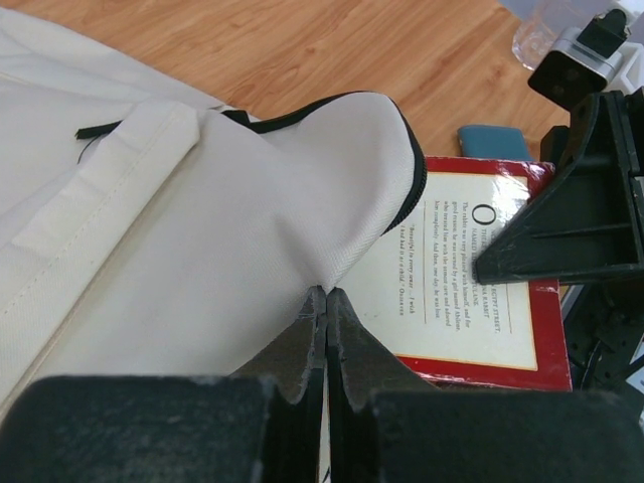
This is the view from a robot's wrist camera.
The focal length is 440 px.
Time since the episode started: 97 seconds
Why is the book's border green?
It's red, not green.
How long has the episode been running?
97 seconds
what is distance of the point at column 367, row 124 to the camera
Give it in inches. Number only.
6.7
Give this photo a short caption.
Black gripper pinching white fabric beside a book
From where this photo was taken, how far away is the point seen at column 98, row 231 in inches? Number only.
9.7
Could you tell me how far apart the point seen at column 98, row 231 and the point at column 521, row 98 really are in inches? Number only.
18.9
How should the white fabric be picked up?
Pinch a raised fold firmly between the fingers and lift slowly so it doesn't snag or drag the book.
